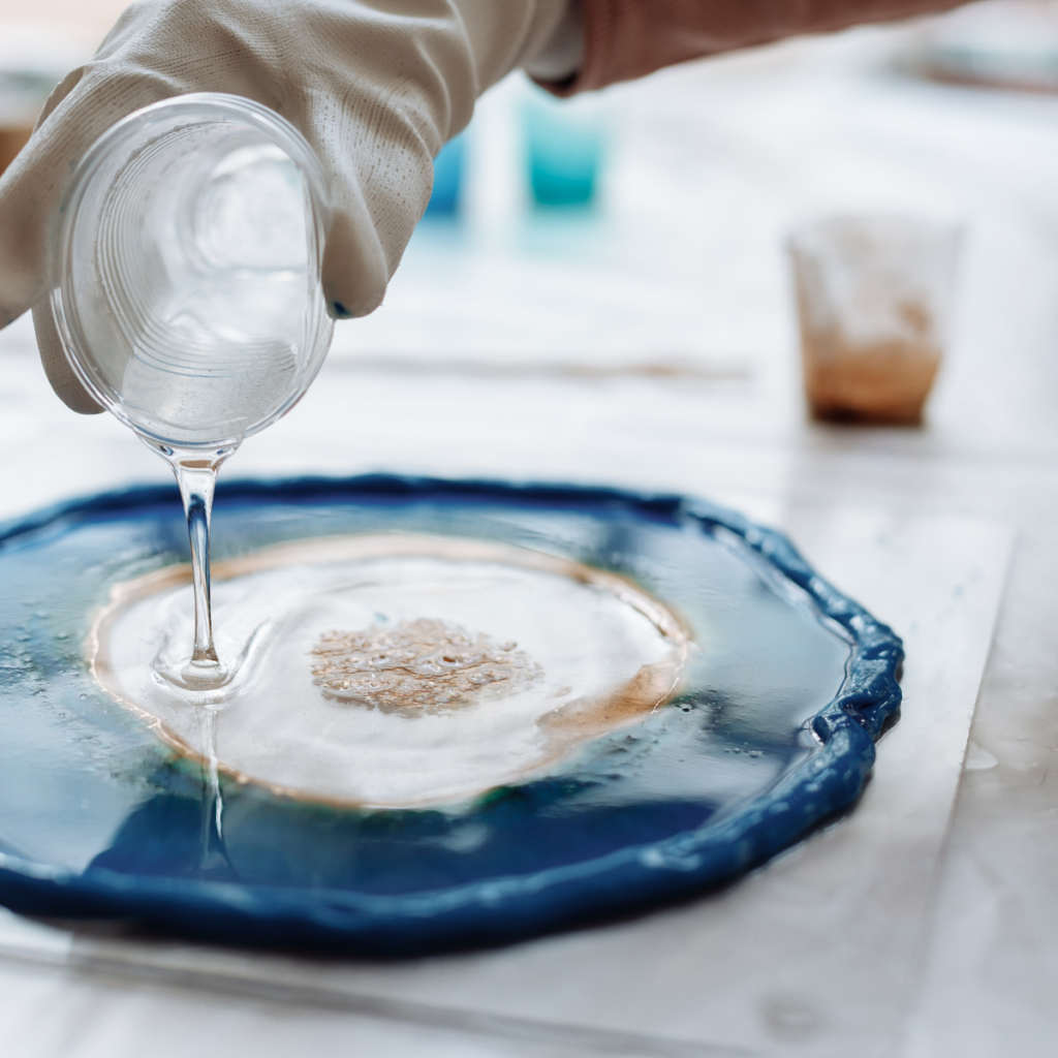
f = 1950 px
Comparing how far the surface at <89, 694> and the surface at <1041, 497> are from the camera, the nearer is the surface at <89, 694>.
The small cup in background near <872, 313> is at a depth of 754 mm.
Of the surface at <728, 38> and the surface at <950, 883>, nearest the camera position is the surface at <950, 883>.
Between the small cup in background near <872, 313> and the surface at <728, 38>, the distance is 168 mm.
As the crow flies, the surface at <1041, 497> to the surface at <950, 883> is 282 mm.
